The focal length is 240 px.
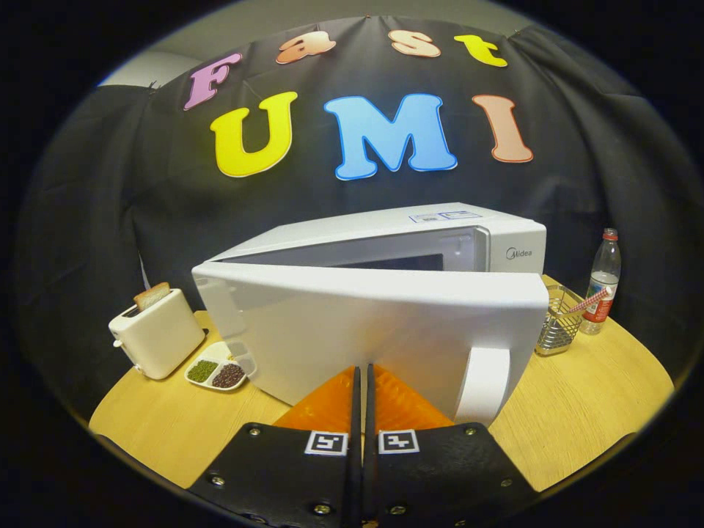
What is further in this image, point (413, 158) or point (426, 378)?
point (413, 158)

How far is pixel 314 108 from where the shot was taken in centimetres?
55.8

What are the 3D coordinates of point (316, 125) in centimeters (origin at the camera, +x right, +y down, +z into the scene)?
(-10.9, -45.8, 57.6)

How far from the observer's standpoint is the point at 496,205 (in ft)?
1.937

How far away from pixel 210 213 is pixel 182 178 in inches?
7.99

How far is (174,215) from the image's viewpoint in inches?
25.20

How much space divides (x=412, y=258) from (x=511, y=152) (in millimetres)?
646

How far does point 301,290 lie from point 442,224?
6.16 inches

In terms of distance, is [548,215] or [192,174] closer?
[548,215]

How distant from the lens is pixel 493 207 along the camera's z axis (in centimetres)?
59.3

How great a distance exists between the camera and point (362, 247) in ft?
0.723

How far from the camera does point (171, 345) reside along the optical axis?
0.390m

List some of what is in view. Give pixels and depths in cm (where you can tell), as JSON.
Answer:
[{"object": "small white divided dish", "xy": [215, 367], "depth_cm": 38.5}, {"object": "white microwave", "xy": [507, 246], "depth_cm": 18.8}, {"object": "white toaster", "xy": [157, 334]}, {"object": "wire basket", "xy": [559, 323]}, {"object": "round wooden table", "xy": [573, 411]}, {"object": "clear water bottle", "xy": [602, 282]}]

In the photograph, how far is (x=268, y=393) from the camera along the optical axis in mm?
315

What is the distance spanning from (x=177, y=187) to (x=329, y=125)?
1.810 feet

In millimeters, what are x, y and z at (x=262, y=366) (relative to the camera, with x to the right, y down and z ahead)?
(-105, 132, 237)

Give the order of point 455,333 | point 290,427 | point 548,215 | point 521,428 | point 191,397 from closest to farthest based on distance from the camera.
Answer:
1. point 290,427
2. point 455,333
3. point 521,428
4. point 191,397
5. point 548,215

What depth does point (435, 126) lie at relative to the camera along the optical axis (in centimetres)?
54.6
